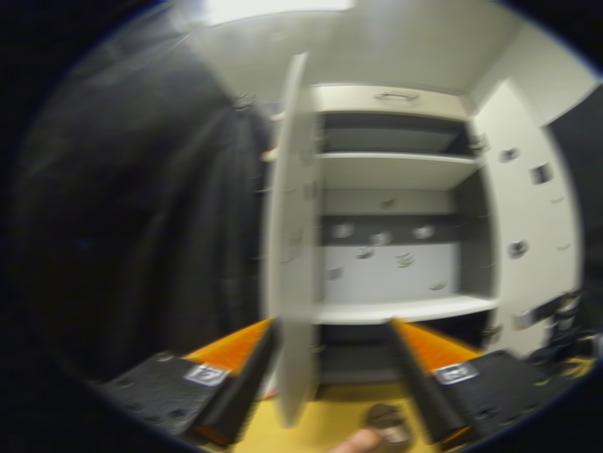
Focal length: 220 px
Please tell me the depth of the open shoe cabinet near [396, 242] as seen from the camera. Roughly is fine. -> 672 mm
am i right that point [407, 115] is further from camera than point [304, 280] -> yes
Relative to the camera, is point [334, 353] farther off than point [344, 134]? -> no
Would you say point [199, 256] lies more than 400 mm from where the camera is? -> yes
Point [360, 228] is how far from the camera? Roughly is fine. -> 704 mm
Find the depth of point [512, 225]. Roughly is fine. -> 309 mm
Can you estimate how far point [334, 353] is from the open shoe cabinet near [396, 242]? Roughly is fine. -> 460 mm
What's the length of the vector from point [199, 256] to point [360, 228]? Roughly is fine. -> 577 mm
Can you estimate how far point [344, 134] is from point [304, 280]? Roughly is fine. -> 578 mm
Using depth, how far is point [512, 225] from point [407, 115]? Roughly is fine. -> 452 mm
